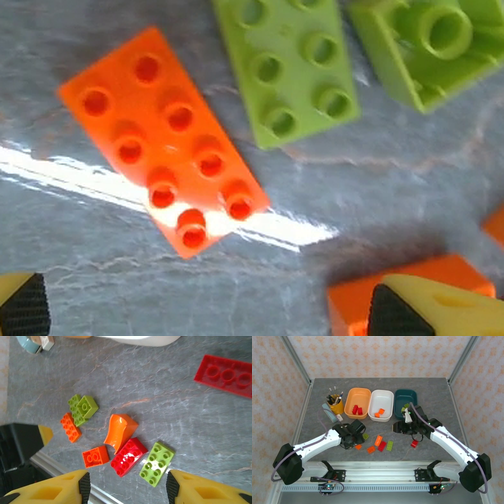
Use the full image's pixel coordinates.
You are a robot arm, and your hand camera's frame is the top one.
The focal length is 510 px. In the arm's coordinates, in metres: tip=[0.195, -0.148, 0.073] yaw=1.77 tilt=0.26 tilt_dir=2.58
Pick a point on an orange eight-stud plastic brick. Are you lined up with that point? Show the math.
Orange eight-stud plastic brick: pixel (164, 139)
Spot straight below the gripper: (176, 191)
Offset right in the image: about -0.002 m
Offset up in the image: about 0.014 m
Image right, in the arm's axes = (cos(yaw), sin(yaw)) = (cos(1.77), sin(1.77)) = (-0.198, 0.980)
Image up, in the arm's axes = (-sin(yaw), cos(yaw)) = (-0.980, -0.198)
Move = offset right * image right + offset up * image up = -0.002 * (-0.198, 0.980) + 0.014 * (-0.980, -0.198) = (-0.013, -0.005) m
Target = tip + move = (0.195, -0.148) + (-0.013, -0.005) = (0.182, -0.153) m
Length of the move = sqrt((-0.013)^2 + (-0.005)^2) = 0.014 m
Lined up (within 0.02 m)? 0.014 < 0.02, so yes
